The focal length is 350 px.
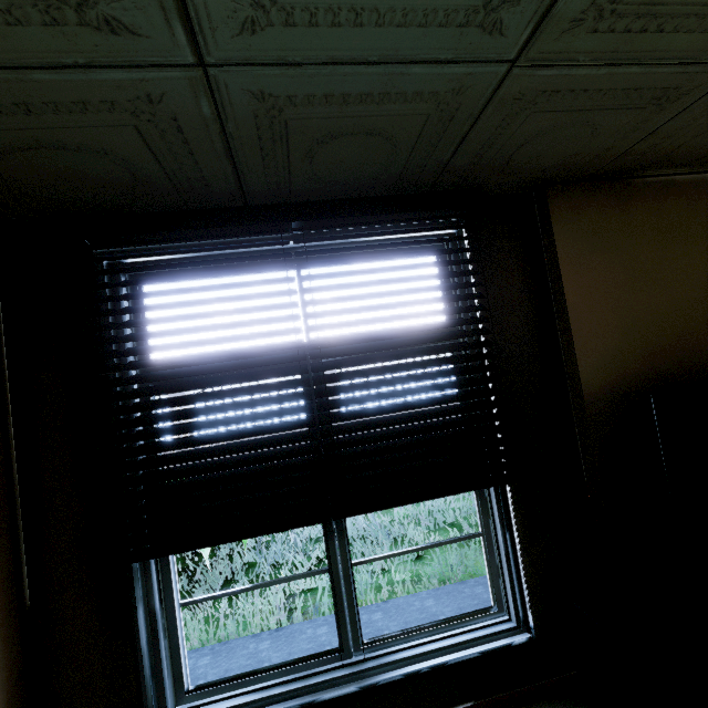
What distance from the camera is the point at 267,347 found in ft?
6.05

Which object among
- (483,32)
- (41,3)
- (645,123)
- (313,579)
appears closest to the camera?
(41,3)

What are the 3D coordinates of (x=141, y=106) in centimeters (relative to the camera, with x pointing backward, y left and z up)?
(-114, 69, 80)

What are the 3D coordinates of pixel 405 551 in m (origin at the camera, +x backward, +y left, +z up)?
(-1.95, -0.28, -1.09)

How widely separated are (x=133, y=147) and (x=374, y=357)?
1.37 meters

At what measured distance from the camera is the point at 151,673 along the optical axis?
1.69 meters

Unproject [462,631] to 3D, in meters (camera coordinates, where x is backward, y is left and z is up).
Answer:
(-1.94, -0.60, -1.52)

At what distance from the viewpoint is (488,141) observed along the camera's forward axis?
1607 mm

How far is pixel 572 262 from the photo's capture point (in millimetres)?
2084

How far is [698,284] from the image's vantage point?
7.22ft

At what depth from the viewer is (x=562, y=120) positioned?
1.54 meters

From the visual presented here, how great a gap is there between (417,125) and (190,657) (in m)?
4.22

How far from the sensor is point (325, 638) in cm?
303

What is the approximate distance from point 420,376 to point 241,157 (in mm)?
1350

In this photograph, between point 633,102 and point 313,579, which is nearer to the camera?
point 633,102

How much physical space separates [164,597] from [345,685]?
1023 mm

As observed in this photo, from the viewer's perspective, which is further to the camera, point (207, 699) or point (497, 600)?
point (497, 600)

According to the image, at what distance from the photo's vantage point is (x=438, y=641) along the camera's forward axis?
1.92 meters

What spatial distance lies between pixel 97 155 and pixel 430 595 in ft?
13.3

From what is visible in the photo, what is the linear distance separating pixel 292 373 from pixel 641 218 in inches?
90.9

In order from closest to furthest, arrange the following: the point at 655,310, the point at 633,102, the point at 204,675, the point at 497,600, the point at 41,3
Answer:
the point at 41,3, the point at 633,102, the point at 497,600, the point at 655,310, the point at 204,675

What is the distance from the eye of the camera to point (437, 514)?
16.2 ft
